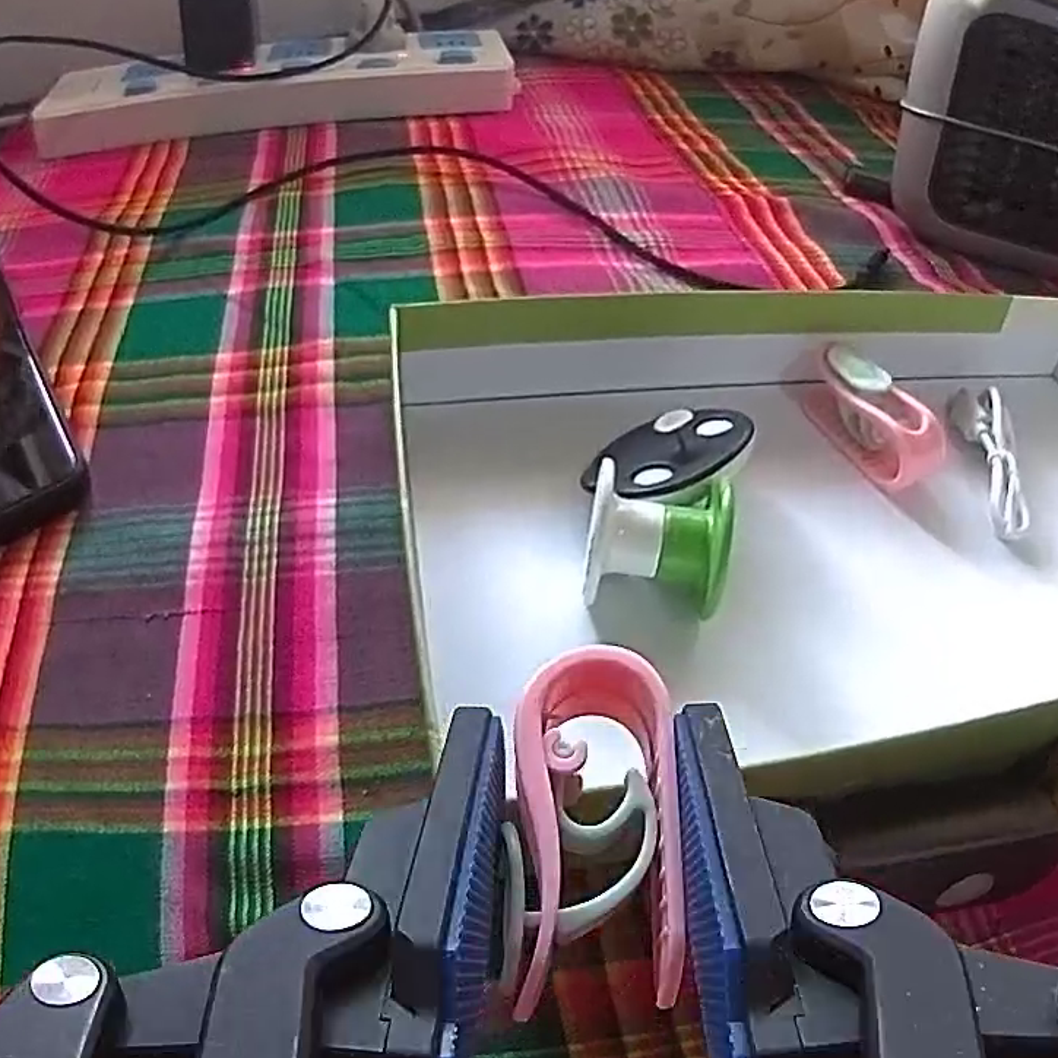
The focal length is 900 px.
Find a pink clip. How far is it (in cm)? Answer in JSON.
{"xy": [862, 411], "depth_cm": 24.8}
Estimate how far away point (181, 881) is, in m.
0.158
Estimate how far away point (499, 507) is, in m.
0.235
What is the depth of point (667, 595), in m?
0.219
